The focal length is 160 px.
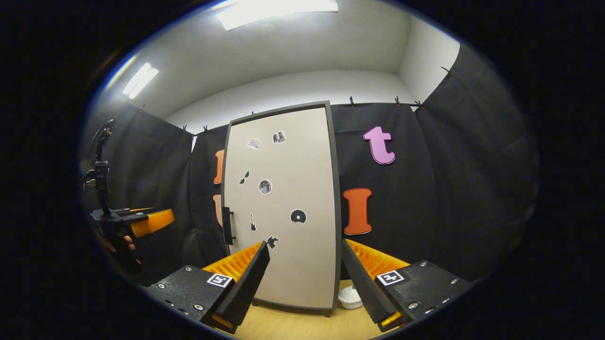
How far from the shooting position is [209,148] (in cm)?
104.2

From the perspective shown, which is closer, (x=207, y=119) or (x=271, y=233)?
(x=271, y=233)

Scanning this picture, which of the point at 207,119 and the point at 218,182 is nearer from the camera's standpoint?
the point at 218,182

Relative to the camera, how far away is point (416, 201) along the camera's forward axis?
78.1 cm

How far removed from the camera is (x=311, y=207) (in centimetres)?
41.3

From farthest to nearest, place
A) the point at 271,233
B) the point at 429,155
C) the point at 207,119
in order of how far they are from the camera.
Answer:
1. the point at 207,119
2. the point at 429,155
3. the point at 271,233

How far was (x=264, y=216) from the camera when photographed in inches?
16.99

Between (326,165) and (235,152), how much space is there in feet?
1.05

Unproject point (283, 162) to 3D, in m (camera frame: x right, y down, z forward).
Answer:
(-0.062, -0.038, 0.458)

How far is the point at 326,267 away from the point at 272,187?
32.4 cm

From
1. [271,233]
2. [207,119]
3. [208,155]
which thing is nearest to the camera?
[271,233]

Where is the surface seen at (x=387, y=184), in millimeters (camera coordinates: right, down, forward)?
(541, 79, 872)

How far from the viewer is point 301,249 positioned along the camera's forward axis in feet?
1.28

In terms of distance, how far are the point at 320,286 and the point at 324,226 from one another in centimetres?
24.5

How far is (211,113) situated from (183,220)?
1.51 m

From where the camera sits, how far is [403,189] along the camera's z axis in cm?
83.8

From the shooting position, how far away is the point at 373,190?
0.88 m

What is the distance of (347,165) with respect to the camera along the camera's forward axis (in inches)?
36.14

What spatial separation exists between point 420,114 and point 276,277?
1302 millimetres

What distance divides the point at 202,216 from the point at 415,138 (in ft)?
5.32

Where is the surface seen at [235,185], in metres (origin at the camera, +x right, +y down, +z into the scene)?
(-0.229, 0.046, 0.469)

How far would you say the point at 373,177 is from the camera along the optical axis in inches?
35.36

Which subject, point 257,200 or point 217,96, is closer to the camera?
point 257,200
